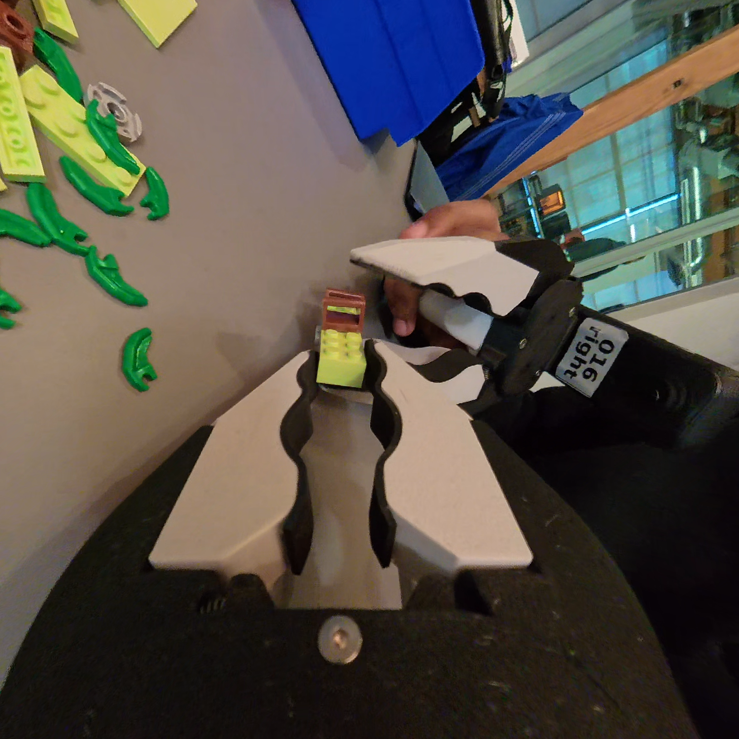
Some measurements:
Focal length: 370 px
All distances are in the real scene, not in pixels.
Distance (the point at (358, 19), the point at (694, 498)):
0.385 m
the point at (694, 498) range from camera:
0.232 m
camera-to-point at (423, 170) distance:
0.489 m
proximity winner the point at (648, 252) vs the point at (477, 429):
the point at (477, 429)
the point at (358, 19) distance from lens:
0.270 m
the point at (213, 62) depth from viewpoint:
0.174 m
